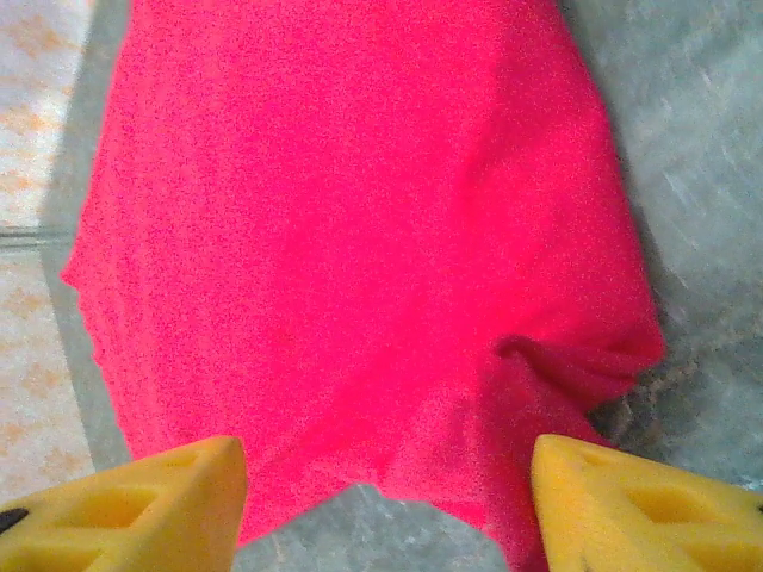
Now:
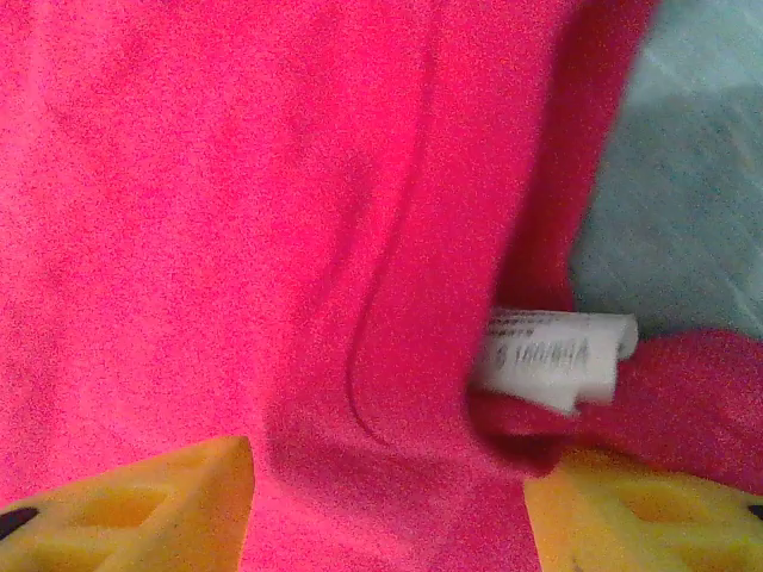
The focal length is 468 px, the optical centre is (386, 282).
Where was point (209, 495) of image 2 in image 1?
on the gripper
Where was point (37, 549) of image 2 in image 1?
on the gripper
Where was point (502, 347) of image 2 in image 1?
out of view
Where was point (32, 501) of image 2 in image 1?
on the gripper
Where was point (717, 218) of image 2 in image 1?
out of view
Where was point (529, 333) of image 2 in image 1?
out of view
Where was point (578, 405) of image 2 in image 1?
out of view
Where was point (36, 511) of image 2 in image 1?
on the gripper
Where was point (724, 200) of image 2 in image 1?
out of view
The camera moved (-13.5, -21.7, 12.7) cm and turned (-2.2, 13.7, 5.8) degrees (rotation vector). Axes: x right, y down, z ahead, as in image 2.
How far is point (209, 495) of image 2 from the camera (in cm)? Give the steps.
In image 1: it moves with the camera, so can't triangulate
Estimated depth ≈ 7.2 cm
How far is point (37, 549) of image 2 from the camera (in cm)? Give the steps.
In image 1: it moves with the camera, so can't triangulate
Estimated depth ≈ 5.7 cm
